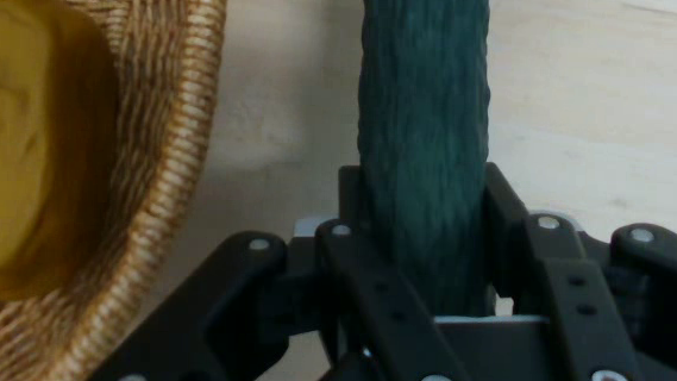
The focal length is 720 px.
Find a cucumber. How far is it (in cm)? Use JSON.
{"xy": [431, 52], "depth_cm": 16.9}
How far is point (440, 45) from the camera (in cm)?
16.9
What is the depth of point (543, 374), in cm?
10.4
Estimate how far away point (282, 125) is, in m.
0.249
